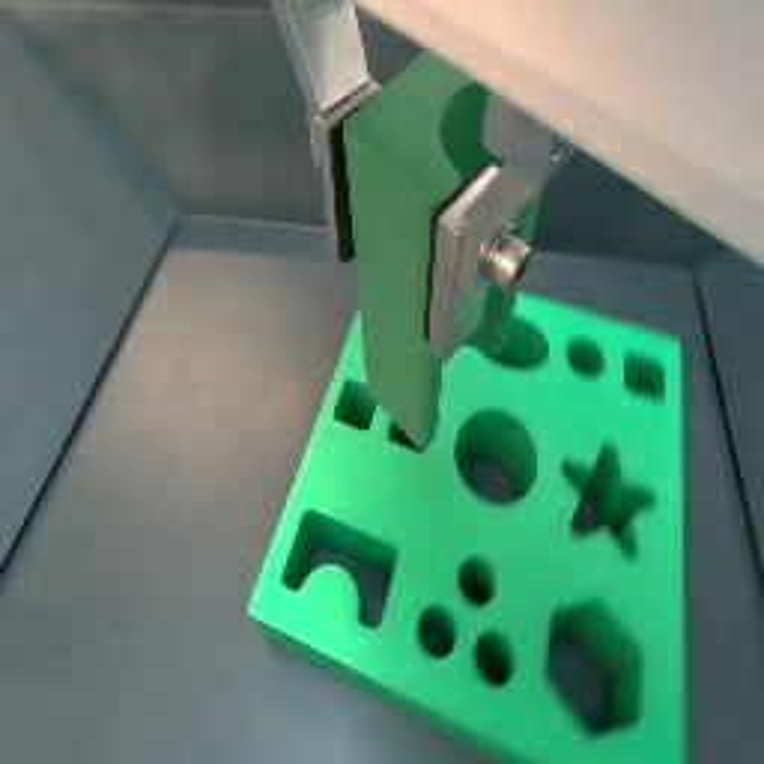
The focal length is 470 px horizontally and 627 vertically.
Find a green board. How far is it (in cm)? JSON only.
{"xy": [523, 565], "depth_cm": 26.8}
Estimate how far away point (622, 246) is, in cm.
42.3
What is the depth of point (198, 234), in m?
0.481
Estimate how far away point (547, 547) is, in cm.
27.1
